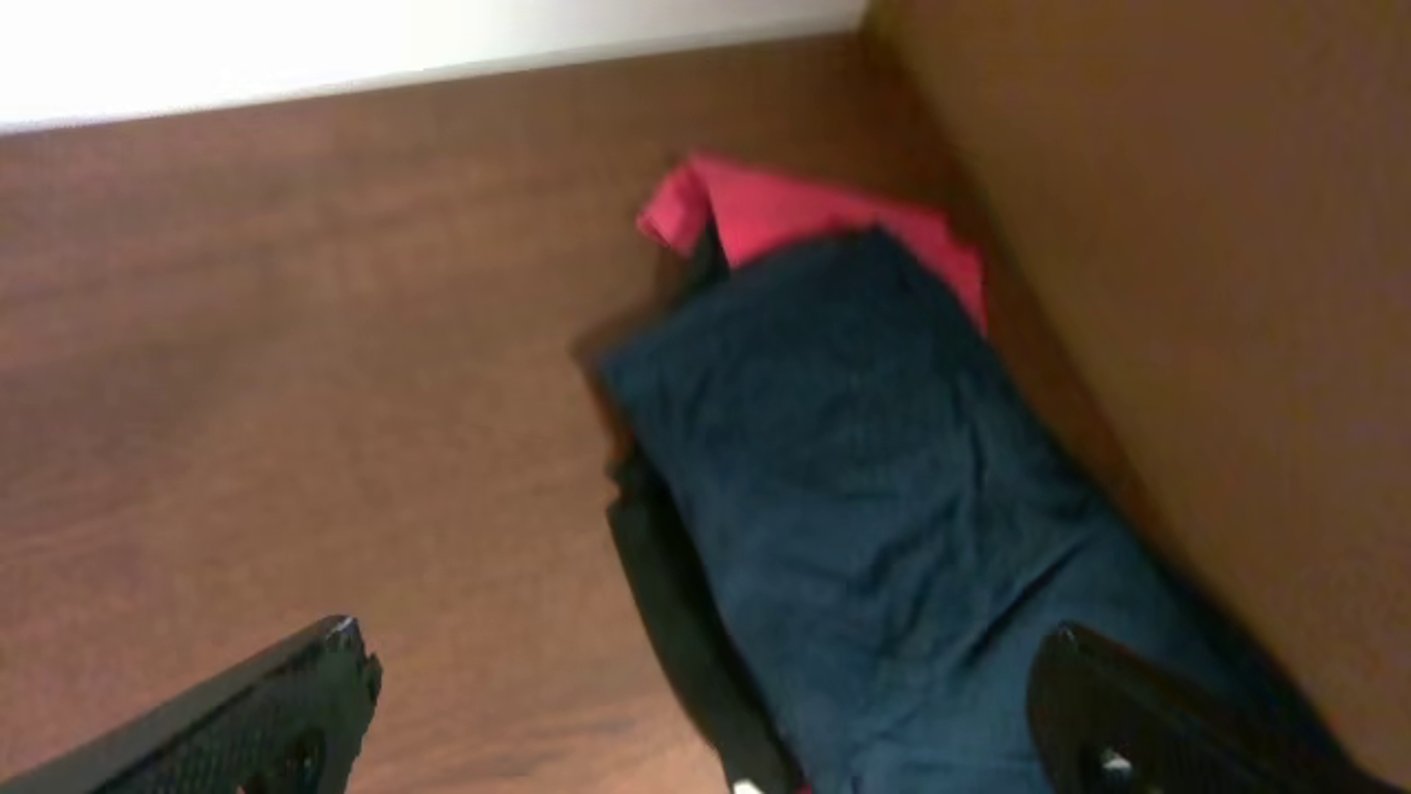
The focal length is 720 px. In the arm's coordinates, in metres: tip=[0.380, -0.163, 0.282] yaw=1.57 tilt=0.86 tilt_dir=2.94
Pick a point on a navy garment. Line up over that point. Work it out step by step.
Navy garment: pixel (909, 537)
Where the gripper would land: (570, 689)
Error right in the image ≈ 0.168 m
Error up in the image ≈ 0.075 m
Image right, in the arm's axes = (cos(yaw), sin(yaw)) = (cos(1.57), sin(1.57)) = (0.001, 1.000)
Image up, in the arm's axes = (-sin(yaw), cos(yaw)) = (-1.000, 0.001)
Move = error right × image right + error up × image up = 0.168 × (0.001, 1.000) + 0.075 × (-1.000, 0.001) = (-0.075, 0.168) m
Goal = tip + move = (0.380, -0.163) + (-0.075, 0.168) = (0.305, 0.005) m
Distance to move = √((-0.075)² + 0.168²) = 0.184 m
Lined up before moving (within 0.02 m)? 0.184 ≥ 0.02, so no
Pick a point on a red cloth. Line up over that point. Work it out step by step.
Red cloth: pixel (772, 210)
Where the gripper would land: (570, 689)
Error right in the image ≈ 0.102 m
Error up in the image ≈ 0.277 m
Image right, in the arm's axes = (cos(yaw), sin(yaw)) = (cos(1.57), sin(1.57)) = (0.001, 1.000)
Image up, in the arm's axes = (-sin(yaw), cos(yaw)) = (-1.000, 0.001)
Move = error right × image right + error up × image up = 0.102 × (0.001, 1.000) + 0.277 × (-1.000, 0.001) = (-0.277, 0.102) m
Goal = tip + move = (0.380, -0.163) + (-0.277, 0.102) = (0.103, -0.061) m
Distance to move = √((-0.277)² + 0.102²) = 0.295 m
Lined up before moving (within 0.02 m)? 0.295 ≥ 0.02, so no
